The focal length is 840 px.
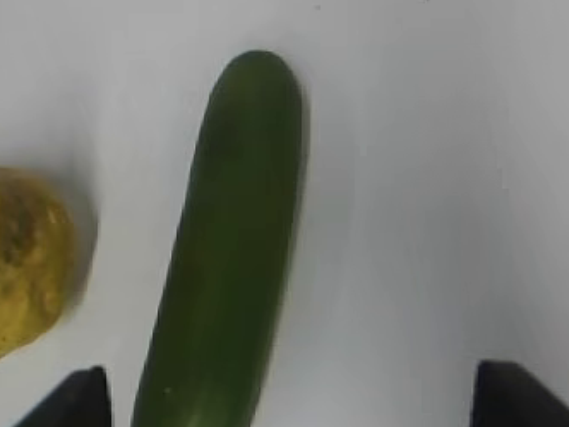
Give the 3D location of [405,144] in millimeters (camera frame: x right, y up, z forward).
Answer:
(50, 28, 349)

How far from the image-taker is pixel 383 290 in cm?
33.2

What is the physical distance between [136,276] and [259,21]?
123mm

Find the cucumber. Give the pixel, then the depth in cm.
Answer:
[220, 278], 29.8 cm

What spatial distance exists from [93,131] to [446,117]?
0.15 m

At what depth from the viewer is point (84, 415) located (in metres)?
0.10

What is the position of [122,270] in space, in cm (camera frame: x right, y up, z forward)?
(-6.6, -2.3, 34.1)

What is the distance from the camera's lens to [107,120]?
1.178ft

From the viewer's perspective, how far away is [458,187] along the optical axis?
0.34m

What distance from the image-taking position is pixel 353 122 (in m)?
0.35

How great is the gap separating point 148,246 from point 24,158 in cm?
6.6

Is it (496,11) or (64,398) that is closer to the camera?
(64,398)

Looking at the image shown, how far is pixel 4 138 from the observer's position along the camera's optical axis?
360 mm

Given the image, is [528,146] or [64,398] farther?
[528,146]

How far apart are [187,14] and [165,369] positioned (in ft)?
0.53

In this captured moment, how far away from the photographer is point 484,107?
0.35m

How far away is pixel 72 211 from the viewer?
34.9 centimetres
